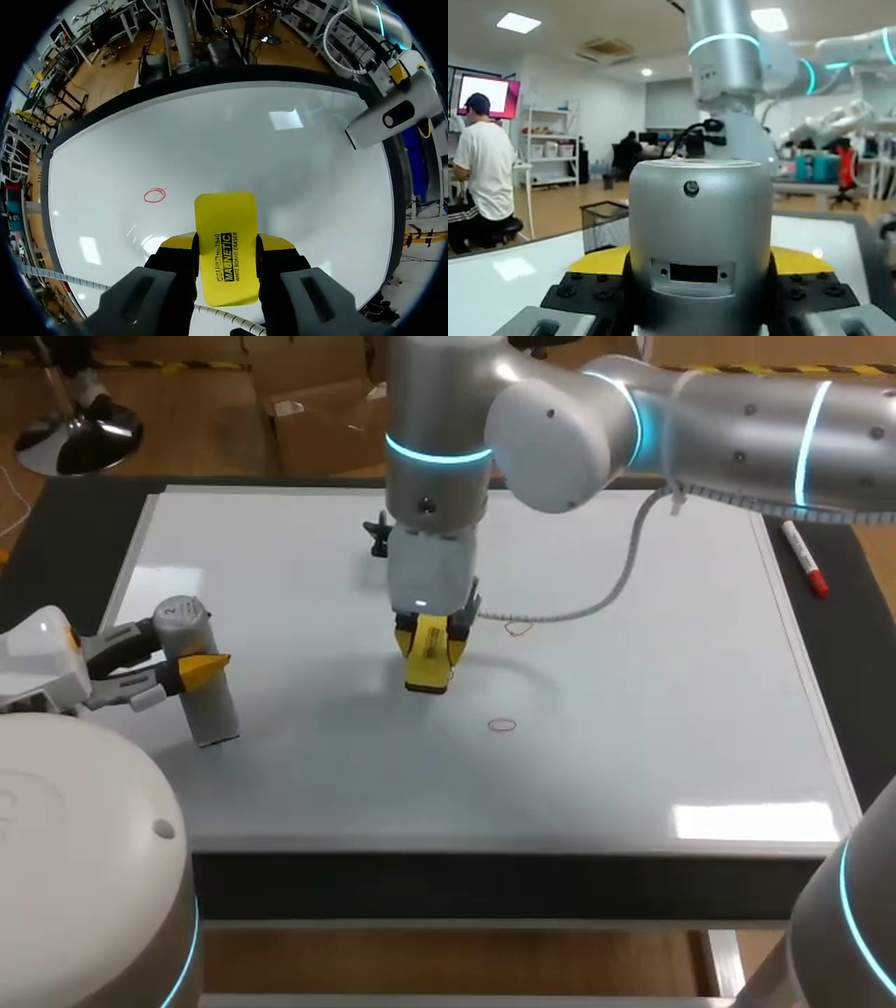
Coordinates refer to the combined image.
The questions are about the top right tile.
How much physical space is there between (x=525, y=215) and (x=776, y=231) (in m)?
3.183

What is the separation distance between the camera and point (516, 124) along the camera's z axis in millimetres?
4314

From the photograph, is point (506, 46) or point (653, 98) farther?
point (653, 98)

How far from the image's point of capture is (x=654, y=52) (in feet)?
14.907

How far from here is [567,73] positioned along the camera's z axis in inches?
195.46

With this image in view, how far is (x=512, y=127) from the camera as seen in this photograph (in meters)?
4.289

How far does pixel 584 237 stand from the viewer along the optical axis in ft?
1.496

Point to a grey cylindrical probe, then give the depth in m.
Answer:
(699,226), 0.075 m

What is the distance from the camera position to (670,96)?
597.0cm

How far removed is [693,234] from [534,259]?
460 mm

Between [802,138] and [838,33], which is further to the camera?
[838,33]

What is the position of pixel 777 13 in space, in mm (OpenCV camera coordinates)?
(1280, -1901, 2665)

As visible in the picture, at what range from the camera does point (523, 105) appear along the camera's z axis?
4.336 m

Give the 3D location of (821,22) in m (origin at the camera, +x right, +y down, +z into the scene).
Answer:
(1.962, -1.899, 2.708)

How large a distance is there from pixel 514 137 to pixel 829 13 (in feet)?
17.843

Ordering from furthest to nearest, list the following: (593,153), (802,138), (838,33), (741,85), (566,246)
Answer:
(593,153), (838,33), (802,138), (566,246), (741,85)

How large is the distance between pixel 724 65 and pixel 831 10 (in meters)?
3.266

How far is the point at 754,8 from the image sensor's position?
8.759ft
